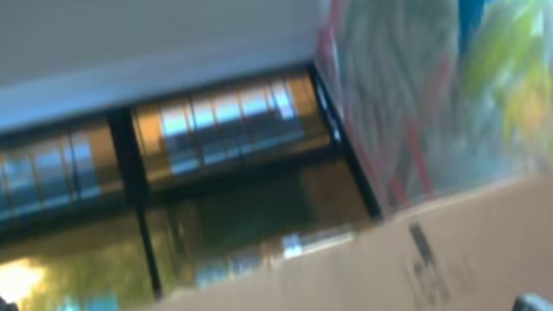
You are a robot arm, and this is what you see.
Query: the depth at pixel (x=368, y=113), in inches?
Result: about 72 inches
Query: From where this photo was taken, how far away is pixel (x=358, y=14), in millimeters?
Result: about 1729 millimeters
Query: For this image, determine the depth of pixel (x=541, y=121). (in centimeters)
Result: about 116 centimeters
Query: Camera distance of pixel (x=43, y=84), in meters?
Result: about 1.68 meters
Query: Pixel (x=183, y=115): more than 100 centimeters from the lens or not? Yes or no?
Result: yes
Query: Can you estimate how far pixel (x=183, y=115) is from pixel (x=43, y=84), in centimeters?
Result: about 51 centimeters
